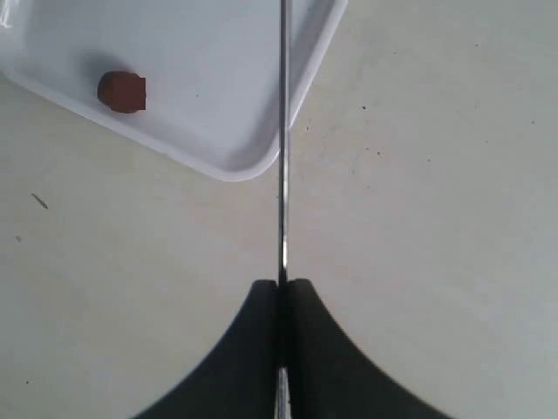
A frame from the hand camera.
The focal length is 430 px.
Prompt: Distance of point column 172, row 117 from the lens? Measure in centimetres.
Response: Approx. 26.2 cm.

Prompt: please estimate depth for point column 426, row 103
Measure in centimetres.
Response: Approx. 24.0 cm.

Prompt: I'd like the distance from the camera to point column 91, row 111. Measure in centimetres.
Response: Approx. 26.4 cm.

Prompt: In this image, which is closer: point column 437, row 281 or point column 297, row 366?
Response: Point column 297, row 366.

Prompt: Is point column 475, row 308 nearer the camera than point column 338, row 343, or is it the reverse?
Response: Point column 338, row 343.

